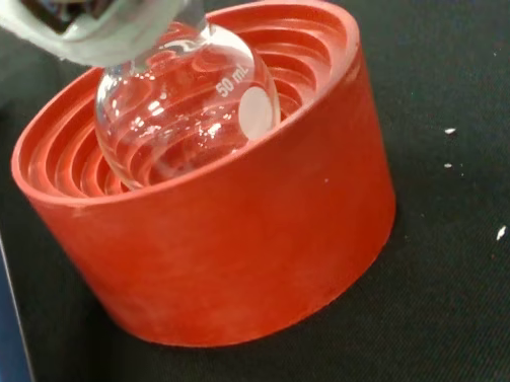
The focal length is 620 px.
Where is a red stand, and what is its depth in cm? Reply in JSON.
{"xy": [217, 224], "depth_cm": 13.0}
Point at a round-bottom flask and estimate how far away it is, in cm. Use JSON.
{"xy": [185, 100], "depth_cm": 14.6}
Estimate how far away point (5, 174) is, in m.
0.27
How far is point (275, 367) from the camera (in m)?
0.14
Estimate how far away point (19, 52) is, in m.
0.41
